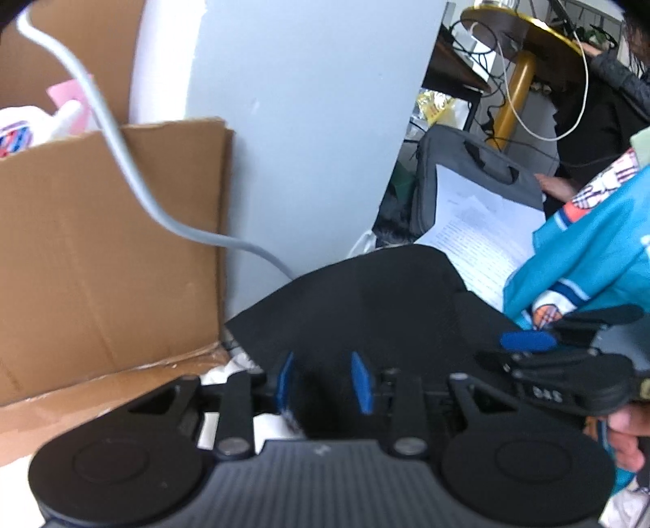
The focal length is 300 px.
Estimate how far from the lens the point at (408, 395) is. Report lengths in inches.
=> 3.2 in, roughly.
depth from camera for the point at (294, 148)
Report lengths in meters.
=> Looks like 0.234 m.
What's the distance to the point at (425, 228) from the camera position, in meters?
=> 0.554 m from the camera.
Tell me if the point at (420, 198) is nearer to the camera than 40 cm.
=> No
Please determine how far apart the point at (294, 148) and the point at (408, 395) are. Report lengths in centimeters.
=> I'd say 21.8 cm.
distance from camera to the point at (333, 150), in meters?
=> Approximately 0.259 m.
